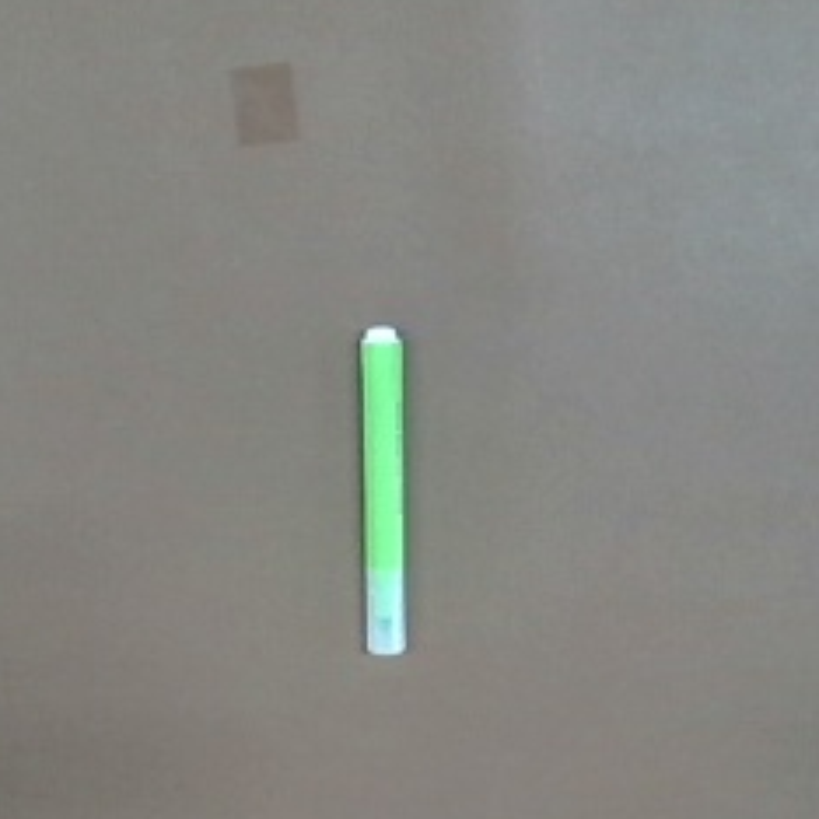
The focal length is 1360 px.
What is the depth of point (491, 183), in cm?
53.6
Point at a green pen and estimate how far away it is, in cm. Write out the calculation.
Pixel: (383, 348)
Edge pixels: (383, 327), (383, 652)
Size in the image = 652 - 327 = 325 px
Real size ≈ 13.3 cm
Distance = focal length × real size / size in the image = 1360 × 13.3 / 325 = 55.7 cm
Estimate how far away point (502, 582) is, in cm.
56.2
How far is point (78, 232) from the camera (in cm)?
53.5
